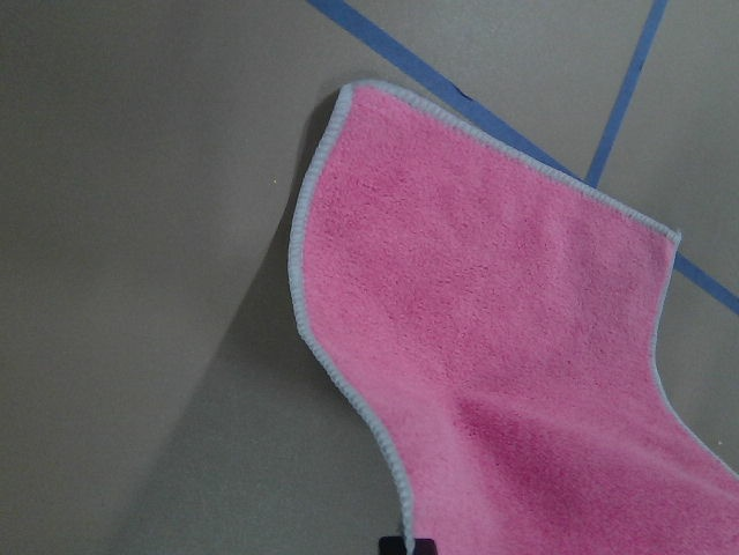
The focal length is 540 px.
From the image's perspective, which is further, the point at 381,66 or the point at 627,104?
the point at 627,104

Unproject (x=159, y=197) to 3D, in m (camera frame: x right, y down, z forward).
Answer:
(-0.082, -0.032, 0.210)

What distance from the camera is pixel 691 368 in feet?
1.19

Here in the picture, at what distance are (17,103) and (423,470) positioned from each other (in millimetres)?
192

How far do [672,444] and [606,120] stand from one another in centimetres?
18.8

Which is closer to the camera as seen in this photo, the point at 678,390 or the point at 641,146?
the point at 641,146

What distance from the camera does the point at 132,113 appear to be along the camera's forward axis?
203 millimetres

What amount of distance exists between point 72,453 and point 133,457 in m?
0.02

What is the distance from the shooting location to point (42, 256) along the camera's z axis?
0.20m

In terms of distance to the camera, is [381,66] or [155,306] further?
[381,66]

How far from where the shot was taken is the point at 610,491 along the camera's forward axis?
23.8 centimetres

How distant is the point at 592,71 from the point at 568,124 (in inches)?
1.33

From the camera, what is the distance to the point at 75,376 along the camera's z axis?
204mm

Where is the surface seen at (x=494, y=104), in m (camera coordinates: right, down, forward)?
(0.063, -0.089, 0.271)

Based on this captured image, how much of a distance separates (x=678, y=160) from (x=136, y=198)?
312 millimetres

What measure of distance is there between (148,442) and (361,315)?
104mm

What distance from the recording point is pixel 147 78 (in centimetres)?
20.3

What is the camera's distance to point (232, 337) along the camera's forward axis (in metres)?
0.23

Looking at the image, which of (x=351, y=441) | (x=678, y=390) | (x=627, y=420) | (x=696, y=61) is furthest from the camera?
(x=678, y=390)

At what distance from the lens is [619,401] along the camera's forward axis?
32.3 centimetres

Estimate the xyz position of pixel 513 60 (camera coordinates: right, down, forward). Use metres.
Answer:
(0.073, -0.112, 0.273)

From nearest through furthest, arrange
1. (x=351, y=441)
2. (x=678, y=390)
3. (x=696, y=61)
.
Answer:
1. (x=351, y=441)
2. (x=696, y=61)
3. (x=678, y=390)

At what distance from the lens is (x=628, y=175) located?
0.32 metres
